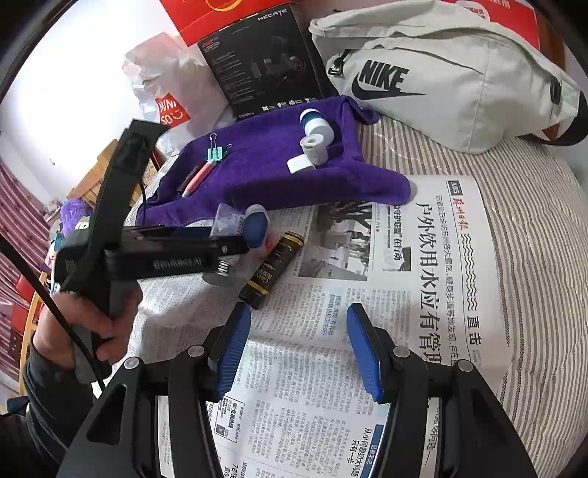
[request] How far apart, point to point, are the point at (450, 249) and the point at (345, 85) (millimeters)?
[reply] about 326 mm
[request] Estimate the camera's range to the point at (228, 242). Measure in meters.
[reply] about 0.187 m
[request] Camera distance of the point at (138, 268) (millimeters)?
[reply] about 118 mm
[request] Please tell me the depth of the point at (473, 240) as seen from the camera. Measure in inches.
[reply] about 5.9 in
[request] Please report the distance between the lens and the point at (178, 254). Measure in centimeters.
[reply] about 14.3 cm
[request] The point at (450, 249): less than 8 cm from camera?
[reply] no
